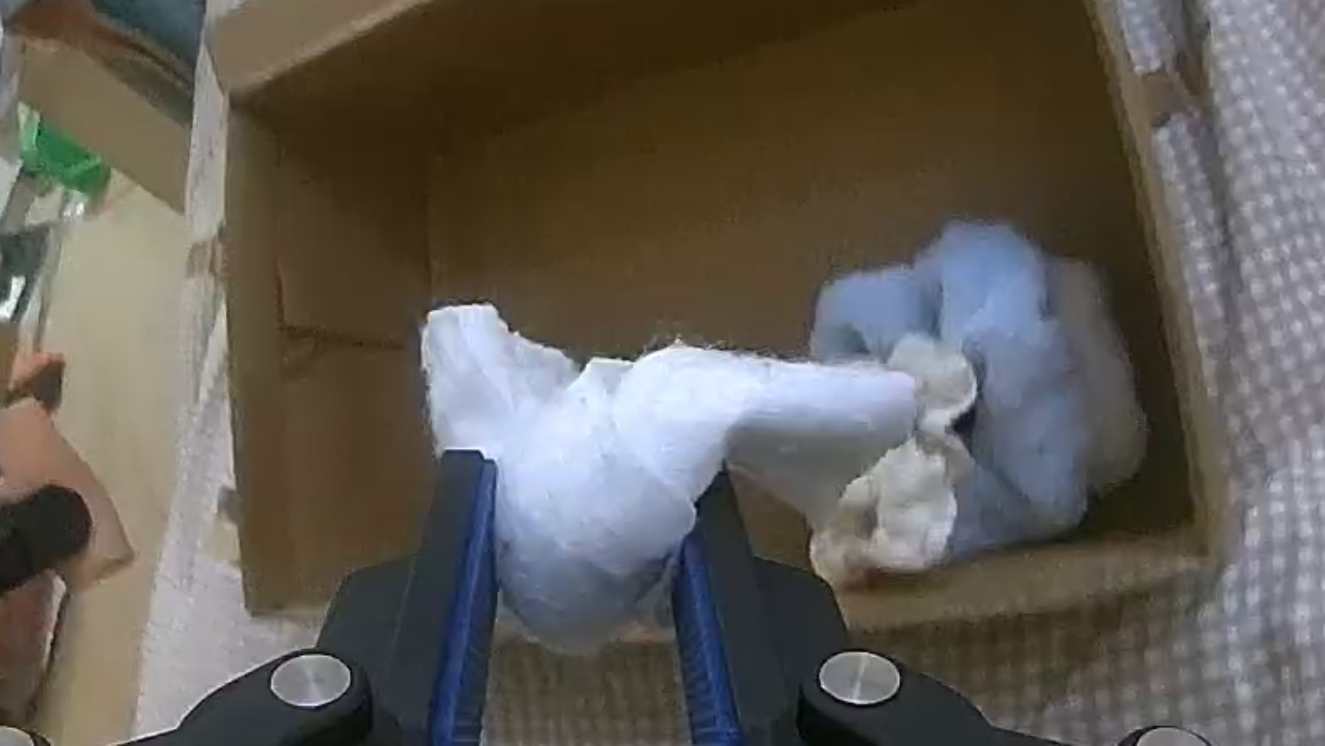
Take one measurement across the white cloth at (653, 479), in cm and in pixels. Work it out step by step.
Physical span ≈ 3.3 cm
Endpoints: (633, 620), (674, 346)
Span in pixels = √((674 - 633)² + (620 - 346)²) = 277 px
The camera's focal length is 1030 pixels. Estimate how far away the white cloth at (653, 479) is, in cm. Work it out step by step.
Depth = focal length · physical span / span in pixels = 1030 · 3.3 / 277 = 12.3 cm
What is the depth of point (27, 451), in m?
0.260
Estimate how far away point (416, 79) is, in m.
0.359
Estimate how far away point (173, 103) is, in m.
0.727
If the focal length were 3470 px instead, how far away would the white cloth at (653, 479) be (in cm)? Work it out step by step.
Depth = focal length · physical span / span in pixels = 3470 · 3.3 / 277 = 41.3 cm
